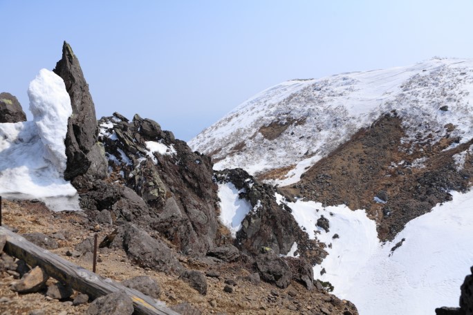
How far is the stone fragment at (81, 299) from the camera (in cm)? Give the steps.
Opposite edges: (72, 300), (88, 300)
Real size: about 31.2 cm
Apparent size = 88 - 72 = 16 px
Focal length: about 330 px
Distance = focal length * real size / apparent size = 330 * 31.2 / 16 = 643.5 cm
